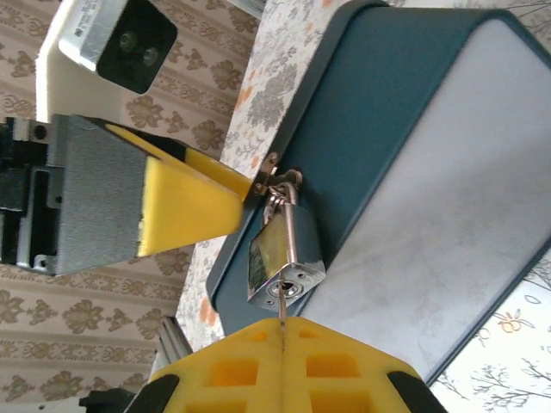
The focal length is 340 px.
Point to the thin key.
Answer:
(281, 308)

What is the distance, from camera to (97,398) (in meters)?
0.381

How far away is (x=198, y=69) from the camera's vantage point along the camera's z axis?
71.9 centimetres

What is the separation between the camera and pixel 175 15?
2.255 ft

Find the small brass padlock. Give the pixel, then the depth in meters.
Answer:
[280, 254], 0.103 meters

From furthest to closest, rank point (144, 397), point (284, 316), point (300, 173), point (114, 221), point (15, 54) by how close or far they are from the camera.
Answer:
1. point (15, 54)
2. point (300, 173)
3. point (114, 221)
4. point (284, 316)
5. point (144, 397)

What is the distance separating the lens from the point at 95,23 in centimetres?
14.8

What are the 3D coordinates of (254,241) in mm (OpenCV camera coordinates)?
(-9, 13, 129)

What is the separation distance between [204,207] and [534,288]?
166 millimetres

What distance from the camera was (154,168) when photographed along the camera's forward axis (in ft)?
0.370

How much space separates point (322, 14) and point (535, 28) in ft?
1.009

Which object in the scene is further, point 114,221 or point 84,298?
point 84,298

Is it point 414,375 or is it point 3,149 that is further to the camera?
point 3,149

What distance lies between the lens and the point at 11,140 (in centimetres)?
13.1

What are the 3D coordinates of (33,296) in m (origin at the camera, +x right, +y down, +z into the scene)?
(-0.452, 0.166, 0.613)

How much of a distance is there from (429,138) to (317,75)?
59mm

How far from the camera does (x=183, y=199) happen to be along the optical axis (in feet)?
0.389

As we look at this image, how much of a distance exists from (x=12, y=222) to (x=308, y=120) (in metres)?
0.127

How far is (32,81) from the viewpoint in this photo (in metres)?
0.588
